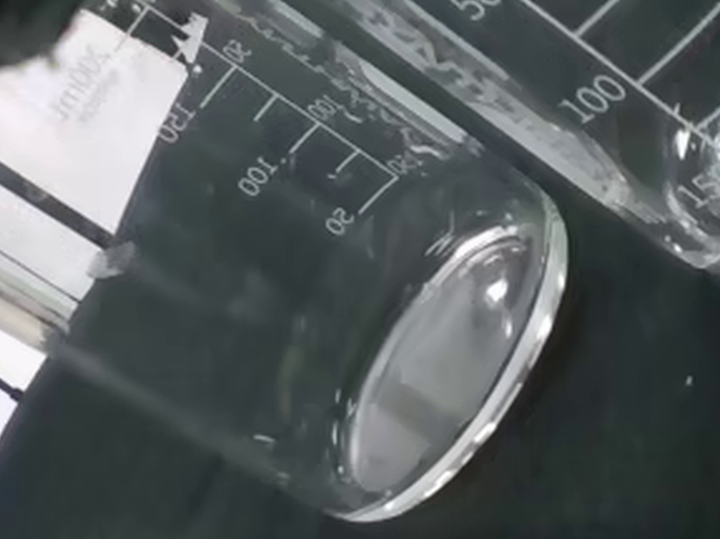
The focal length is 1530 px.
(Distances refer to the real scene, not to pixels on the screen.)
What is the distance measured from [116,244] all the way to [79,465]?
0.621ft

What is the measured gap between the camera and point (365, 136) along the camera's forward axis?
25.8cm

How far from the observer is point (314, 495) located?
0.812ft

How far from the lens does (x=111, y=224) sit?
240mm

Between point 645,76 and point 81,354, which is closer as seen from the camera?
point 645,76

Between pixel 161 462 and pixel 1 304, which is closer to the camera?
pixel 1 304

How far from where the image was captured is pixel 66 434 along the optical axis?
44.8 cm

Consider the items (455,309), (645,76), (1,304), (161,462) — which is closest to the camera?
(645,76)

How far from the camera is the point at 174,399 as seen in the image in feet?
0.798

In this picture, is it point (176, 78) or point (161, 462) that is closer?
point (176, 78)

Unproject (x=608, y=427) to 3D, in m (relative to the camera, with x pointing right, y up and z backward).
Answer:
(0.032, -0.021, -0.199)

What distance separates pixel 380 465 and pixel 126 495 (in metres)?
0.134

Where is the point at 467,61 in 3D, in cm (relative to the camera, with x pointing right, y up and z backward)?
(1.2, 2.3, -17.0)

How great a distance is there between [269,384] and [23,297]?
0.150ft

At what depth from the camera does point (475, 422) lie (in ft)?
0.744

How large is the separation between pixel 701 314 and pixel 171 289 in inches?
3.56

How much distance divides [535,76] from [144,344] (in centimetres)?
9.8

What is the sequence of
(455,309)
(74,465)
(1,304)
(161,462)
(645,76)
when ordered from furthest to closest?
1. (74,465)
2. (161,462)
3. (455,309)
4. (1,304)
5. (645,76)

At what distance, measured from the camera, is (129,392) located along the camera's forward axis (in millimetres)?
241

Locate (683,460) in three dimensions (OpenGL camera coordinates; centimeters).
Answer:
(3.8, -2.3, -18.0)

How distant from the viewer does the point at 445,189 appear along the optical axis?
10.11 inches

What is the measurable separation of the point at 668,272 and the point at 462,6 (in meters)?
0.062

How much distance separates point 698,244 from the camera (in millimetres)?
184
